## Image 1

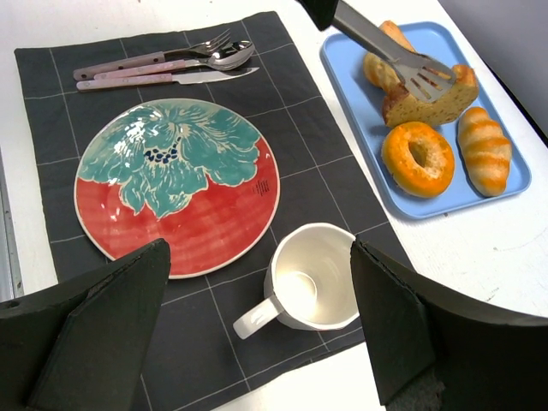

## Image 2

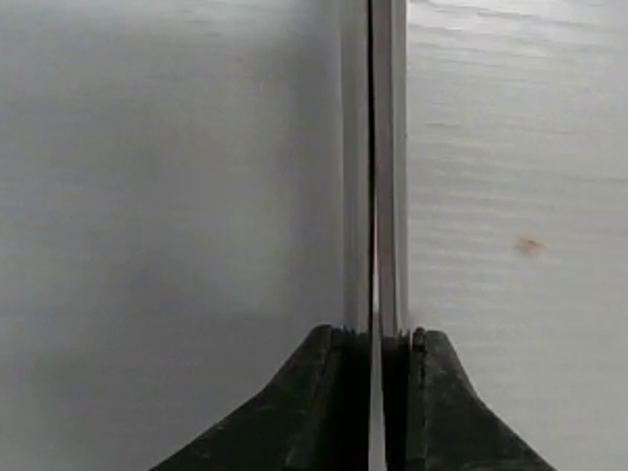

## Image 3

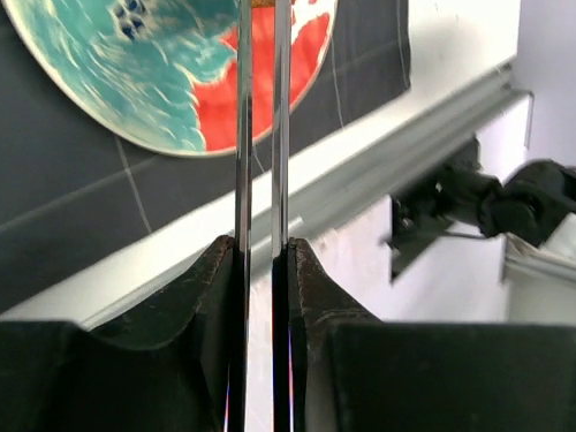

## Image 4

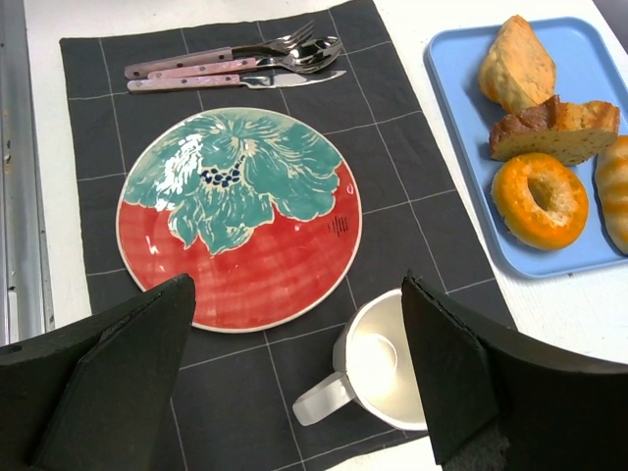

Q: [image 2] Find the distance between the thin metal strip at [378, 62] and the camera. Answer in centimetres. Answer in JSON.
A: {"answer_cm": 14.0}
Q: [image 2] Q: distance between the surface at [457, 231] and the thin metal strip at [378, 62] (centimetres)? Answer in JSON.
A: {"answer_cm": 3.4}
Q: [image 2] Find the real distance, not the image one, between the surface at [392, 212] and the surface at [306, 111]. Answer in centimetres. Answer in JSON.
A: {"answer_cm": 2.3}
